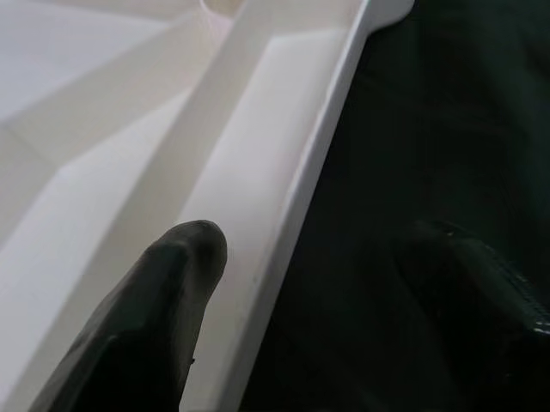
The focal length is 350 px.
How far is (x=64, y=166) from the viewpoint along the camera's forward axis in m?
0.171

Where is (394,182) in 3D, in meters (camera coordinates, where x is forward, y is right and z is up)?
(0.139, 0.046, 0.009)

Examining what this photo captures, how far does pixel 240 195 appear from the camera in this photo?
14.5cm

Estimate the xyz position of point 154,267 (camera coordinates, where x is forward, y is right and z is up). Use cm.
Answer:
(6.7, -2.4, -1.2)

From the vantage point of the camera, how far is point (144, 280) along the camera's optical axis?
0.064 m

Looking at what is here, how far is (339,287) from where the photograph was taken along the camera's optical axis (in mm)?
116

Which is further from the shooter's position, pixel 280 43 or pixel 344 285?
pixel 280 43

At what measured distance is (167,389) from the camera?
2.39 inches

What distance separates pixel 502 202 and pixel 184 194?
12.3 centimetres

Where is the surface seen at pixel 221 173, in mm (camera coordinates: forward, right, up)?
(154, -25, 14)

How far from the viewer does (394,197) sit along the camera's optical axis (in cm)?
13.4

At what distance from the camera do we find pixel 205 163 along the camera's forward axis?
158 mm

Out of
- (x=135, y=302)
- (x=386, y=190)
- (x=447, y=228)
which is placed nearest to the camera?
(x=135, y=302)

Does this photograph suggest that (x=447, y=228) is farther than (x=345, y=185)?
No

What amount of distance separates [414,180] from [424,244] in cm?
5.9

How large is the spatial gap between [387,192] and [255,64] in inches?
3.80

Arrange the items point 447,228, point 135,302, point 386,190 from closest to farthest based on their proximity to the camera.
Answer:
point 135,302
point 447,228
point 386,190

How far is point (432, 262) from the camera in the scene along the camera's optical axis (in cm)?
8.0

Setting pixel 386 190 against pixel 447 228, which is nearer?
pixel 447 228

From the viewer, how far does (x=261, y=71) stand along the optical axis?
0.585ft

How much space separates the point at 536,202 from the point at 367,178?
0.059 m
